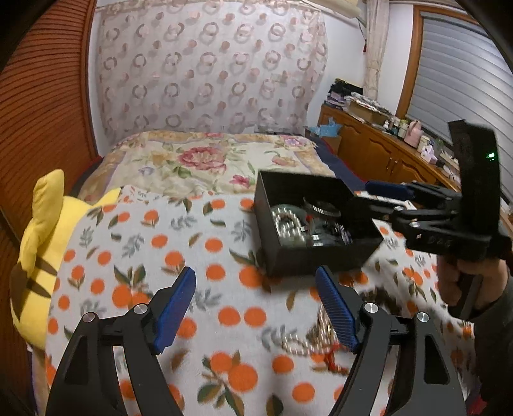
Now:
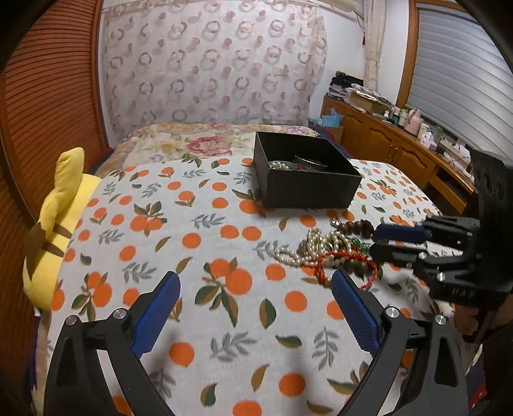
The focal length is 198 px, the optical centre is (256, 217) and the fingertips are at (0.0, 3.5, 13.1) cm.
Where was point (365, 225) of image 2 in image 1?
[380, 294]
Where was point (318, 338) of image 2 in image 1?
out of view
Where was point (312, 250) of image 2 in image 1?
[323, 336]
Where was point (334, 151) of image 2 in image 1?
[346, 192]
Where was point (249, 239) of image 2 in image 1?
[253, 324]
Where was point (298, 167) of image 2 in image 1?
[308, 218]
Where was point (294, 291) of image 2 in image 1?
[302, 382]
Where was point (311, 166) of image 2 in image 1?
[322, 218]
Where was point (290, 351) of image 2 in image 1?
out of view
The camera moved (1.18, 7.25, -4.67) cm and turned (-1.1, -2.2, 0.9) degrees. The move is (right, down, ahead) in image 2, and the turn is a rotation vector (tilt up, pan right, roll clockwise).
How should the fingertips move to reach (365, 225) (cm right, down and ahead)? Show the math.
Match in image 1: (380, 294)
Lens distortion: too large to triangulate
Estimated depth ≈ 22.5 cm
Right of the camera ≈ 14.0 cm
Down from the camera ≈ 1.0 cm
Offset = (right, down, depth) − fingertips = (14.0, 1.0, 22.5) − (0.0, 3.5, 13.1) = (14.0, -2.5, 9.4) cm
Would closing now pinch that exact spot? no
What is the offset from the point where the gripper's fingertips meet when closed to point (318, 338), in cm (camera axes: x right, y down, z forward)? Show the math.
Match in image 1: out of view, so can't triangulate
Estimated depth ≈ 13.8 cm
Right of the camera ≈ 5.2 cm
Down from the camera ≈ 10.2 cm
Offset = (right, down, depth) − fingertips = (5.2, 10.2, 13.8) − (0.0, 3.5, 13.1) = (5.2, 6.7, 0.7) cm
Would closing now pinch that exact spot? no
